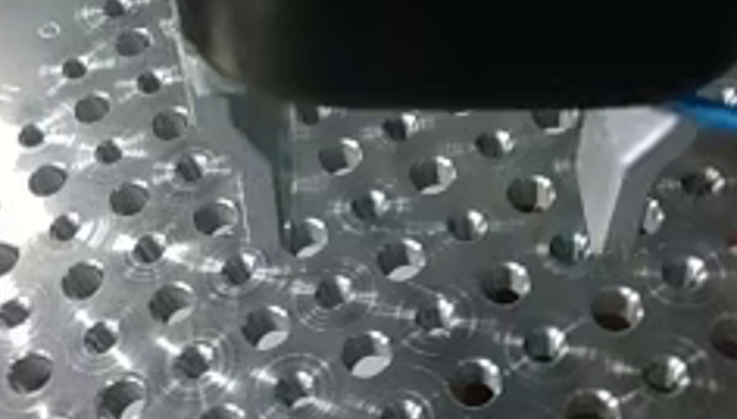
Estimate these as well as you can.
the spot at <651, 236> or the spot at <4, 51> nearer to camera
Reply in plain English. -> The nearer one is the spot at <651, 236>.
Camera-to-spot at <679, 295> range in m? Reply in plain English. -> Its depth is about 0.169 m.
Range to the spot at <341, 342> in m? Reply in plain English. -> Roughly 0.175 m.
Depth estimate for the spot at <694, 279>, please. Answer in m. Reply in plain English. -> The camera is 0.171 m from the spot at <694, 279>.
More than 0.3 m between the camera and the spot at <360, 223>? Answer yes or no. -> no
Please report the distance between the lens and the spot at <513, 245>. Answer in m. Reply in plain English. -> It's about 0.179 m away.
